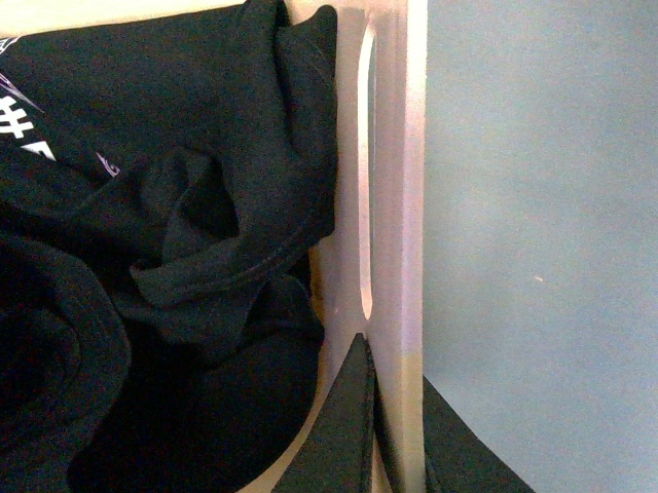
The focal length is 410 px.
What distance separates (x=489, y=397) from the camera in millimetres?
315

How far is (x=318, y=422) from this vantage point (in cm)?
6.9

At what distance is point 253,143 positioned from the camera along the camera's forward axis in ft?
0.427

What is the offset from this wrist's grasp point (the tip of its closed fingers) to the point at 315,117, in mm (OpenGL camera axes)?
(-12, 63, -24)

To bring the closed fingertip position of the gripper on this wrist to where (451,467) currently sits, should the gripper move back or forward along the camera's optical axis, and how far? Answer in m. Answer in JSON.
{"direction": "back", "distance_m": 0.040}

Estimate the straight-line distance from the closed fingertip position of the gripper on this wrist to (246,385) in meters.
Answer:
0.109

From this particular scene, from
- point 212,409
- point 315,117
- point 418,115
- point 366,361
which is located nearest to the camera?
point 418,115

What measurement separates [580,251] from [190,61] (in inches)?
12.81

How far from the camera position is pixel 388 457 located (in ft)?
0.259

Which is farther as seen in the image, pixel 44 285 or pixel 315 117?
pixel 44 285

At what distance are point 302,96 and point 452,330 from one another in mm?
244

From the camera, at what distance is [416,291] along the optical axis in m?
0.067

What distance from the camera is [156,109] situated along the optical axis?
195mm

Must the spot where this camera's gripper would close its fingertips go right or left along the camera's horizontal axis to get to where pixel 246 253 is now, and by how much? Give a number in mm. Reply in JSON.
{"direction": "left", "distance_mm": 35}

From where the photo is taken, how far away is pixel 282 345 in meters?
0.195

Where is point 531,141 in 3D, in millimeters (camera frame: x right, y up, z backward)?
(172, 94, -347)

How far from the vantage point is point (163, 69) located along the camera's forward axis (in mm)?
187

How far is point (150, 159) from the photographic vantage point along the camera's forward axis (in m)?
0.209

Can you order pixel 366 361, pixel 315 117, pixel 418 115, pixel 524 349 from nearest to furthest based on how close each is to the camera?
pixel 418 115
pixel 366 361
pixel 315 117
pixel 524 349

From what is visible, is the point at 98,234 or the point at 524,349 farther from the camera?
the point at 524,349

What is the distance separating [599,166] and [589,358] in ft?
0.538

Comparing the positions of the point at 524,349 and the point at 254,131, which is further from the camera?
the point at 524,349

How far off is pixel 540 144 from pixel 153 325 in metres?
0.331

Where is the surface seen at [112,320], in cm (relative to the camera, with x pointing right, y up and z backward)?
(-10.2, -3.3, -19.0)

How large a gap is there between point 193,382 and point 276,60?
0.146 meters

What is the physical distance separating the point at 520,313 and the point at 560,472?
0.406 feet

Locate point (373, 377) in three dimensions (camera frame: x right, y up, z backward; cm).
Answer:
(0.9, -2.6, -8.3)
